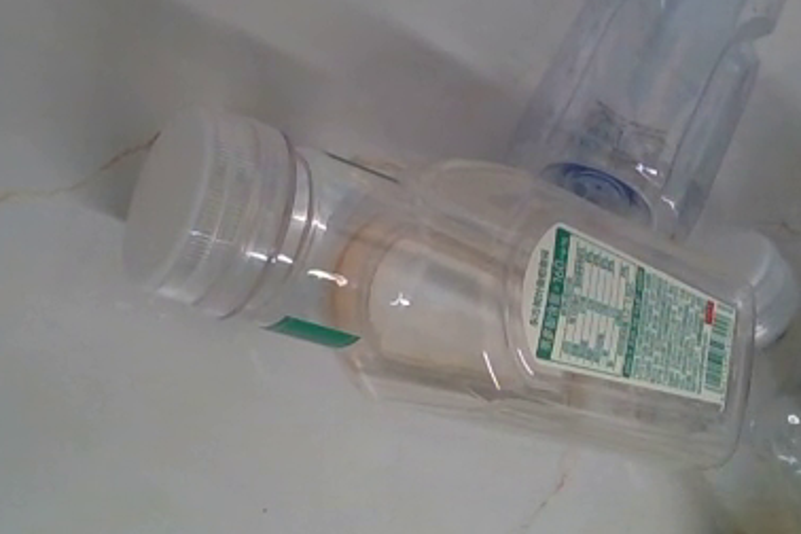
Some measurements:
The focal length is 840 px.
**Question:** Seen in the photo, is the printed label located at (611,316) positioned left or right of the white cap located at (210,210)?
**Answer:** right

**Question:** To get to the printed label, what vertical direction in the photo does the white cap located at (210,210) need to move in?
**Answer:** down

